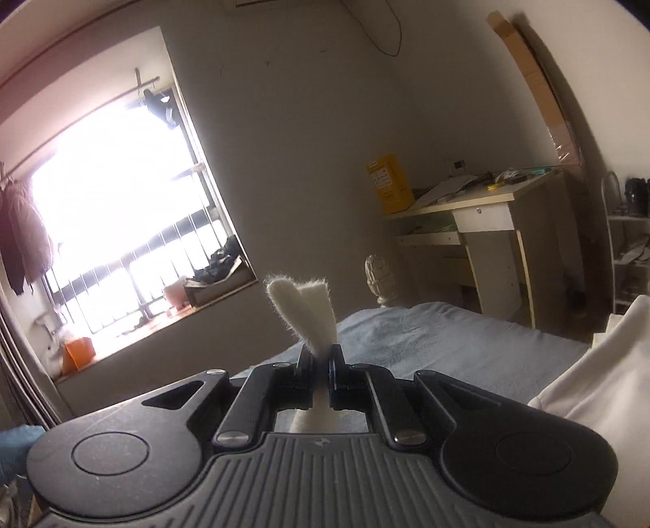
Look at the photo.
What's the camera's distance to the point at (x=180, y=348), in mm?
It's about 1377 mm away.
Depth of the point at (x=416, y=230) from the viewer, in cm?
137.2 cm or so.
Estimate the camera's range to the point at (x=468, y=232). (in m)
It's 1.091 m away.
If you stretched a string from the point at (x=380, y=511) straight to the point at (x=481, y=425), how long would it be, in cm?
My estimate is 3.3 cm.
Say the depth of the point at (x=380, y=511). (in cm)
I'd say 3.9 cm.
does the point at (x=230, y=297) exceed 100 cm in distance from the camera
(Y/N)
Y
